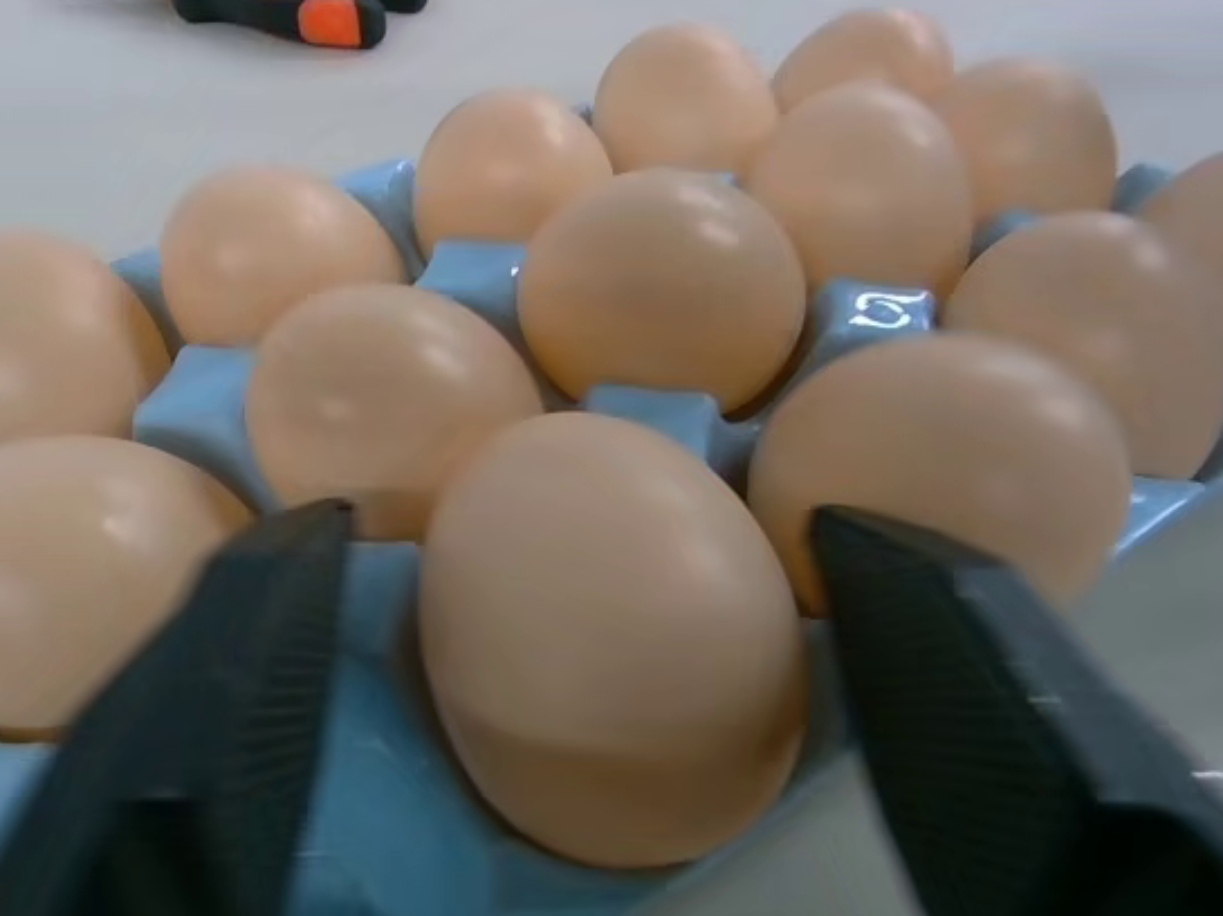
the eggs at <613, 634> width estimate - 4 cm
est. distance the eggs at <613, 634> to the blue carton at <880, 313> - 8 cm
